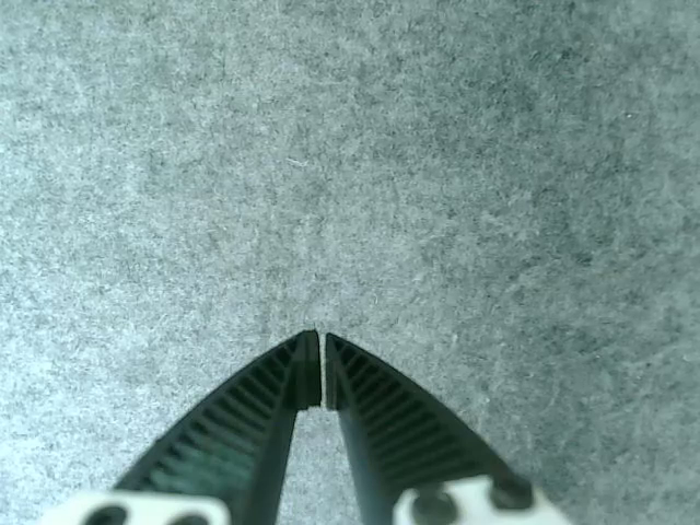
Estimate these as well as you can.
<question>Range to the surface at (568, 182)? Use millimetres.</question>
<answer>220 millimetres</answer>
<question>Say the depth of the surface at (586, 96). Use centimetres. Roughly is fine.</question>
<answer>21 centimetres</answer>
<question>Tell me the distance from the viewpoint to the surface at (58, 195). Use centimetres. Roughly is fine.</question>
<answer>22 centimetres</answer>
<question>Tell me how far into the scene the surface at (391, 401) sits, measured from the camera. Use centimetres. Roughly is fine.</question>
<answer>10 centimetres</answer>
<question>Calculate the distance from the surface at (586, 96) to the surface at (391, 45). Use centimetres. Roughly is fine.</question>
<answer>9 centimetres</answer>
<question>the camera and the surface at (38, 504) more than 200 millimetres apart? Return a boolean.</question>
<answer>True</answer>
